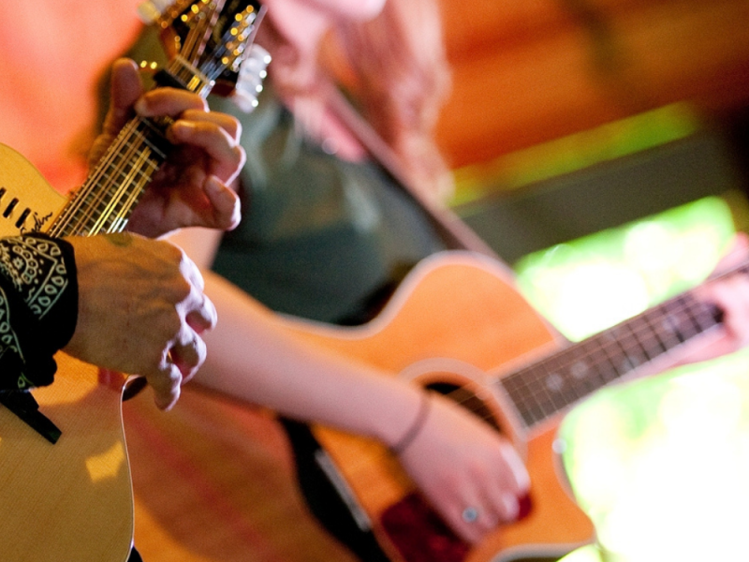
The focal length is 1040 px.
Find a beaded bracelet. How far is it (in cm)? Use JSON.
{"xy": [414, 426], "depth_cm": 99.1}
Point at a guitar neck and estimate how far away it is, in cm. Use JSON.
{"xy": [606, 358], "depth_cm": 110.6}
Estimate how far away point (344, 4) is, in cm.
105.1
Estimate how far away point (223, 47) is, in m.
0.81
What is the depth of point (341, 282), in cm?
105.2
